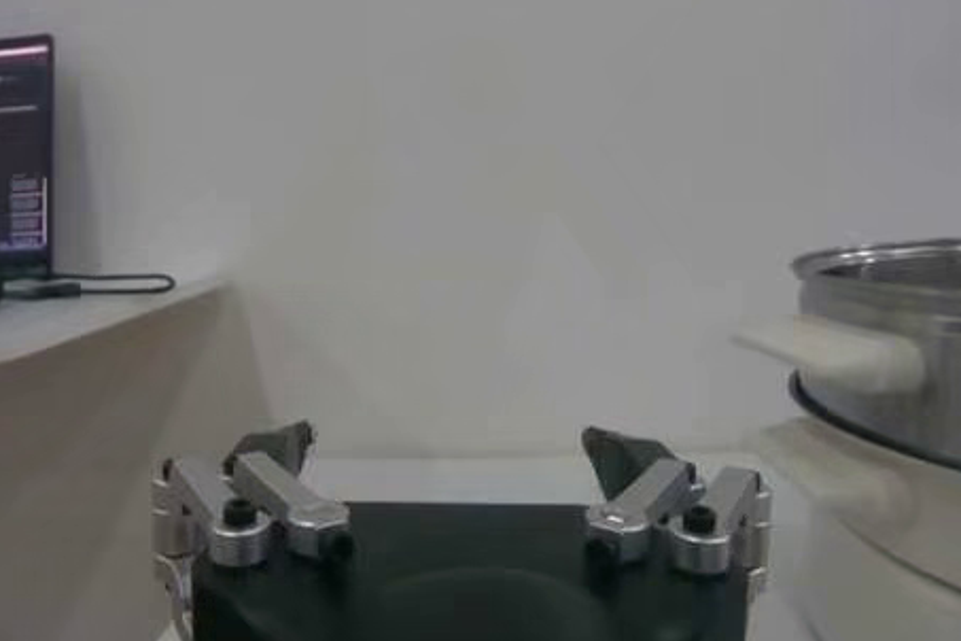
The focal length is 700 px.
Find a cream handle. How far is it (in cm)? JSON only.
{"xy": [860, 359], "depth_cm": 29.5}
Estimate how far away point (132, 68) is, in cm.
74.1
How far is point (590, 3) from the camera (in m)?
0.67
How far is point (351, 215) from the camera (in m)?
0.72
